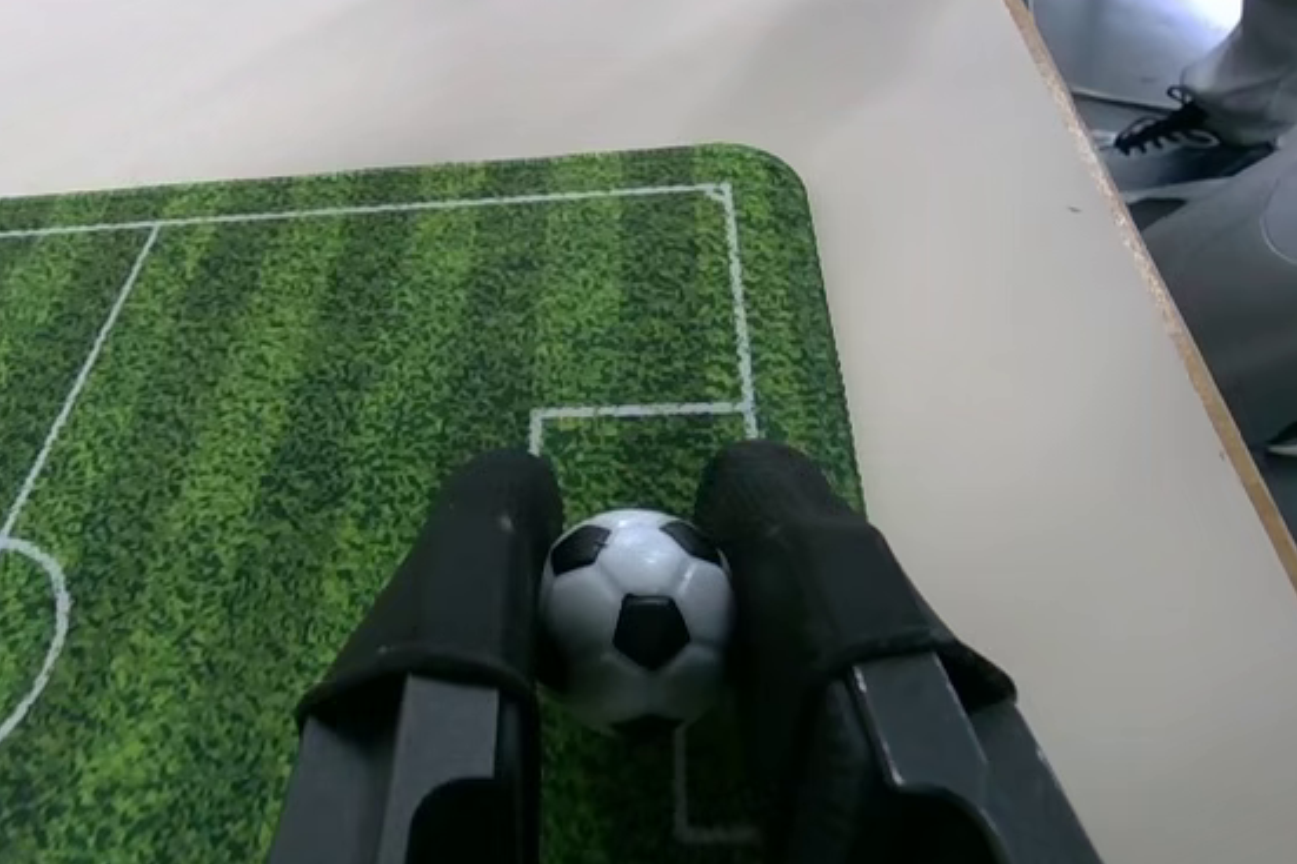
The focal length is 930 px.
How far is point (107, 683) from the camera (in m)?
0.11
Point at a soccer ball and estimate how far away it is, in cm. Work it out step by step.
Pixel: (634, 613)
Edges: (635, 512), (635, 735)
Span in pixels = 735 - 512 = 223 px
Real span: about 2.0 cm
Depth = focal length * real span / span in pixels = 930 * 2.0 / 223 = 8.3 cm
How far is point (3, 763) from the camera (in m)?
0.11
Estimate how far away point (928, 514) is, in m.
0.11
